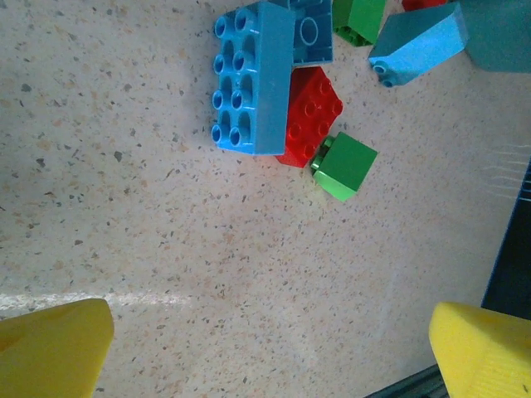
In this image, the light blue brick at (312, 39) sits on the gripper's right.
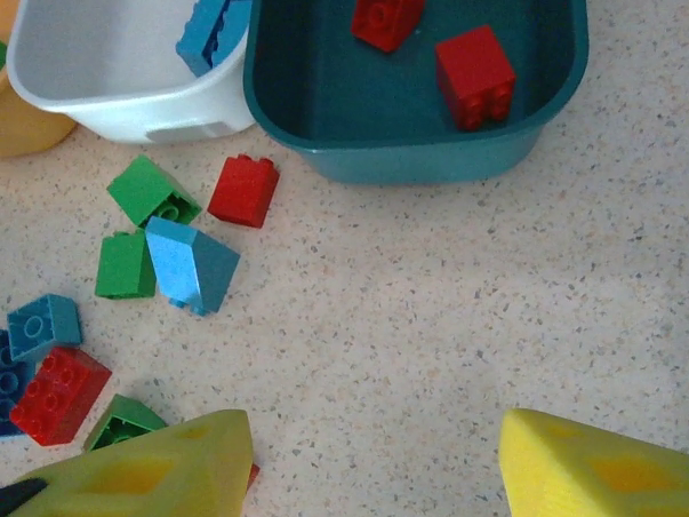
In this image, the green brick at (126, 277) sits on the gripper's left.
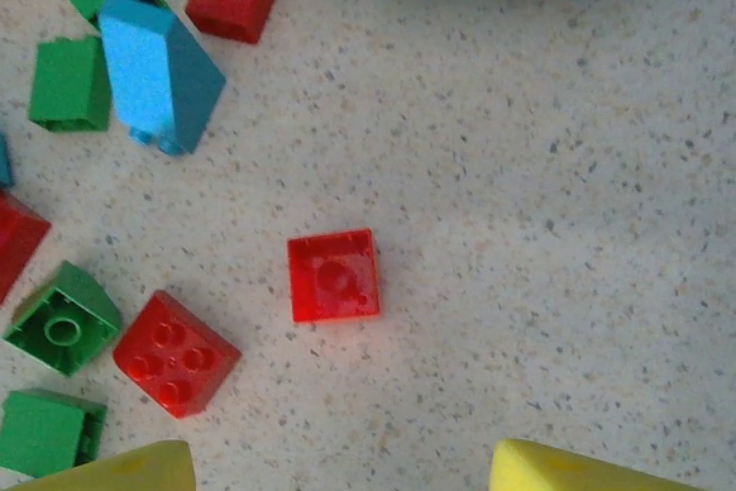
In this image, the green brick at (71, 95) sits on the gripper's left.
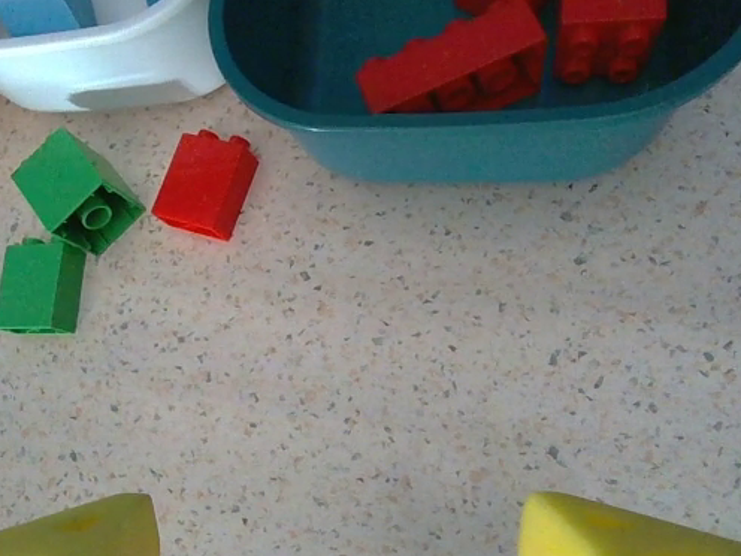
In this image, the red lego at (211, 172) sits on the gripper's left.
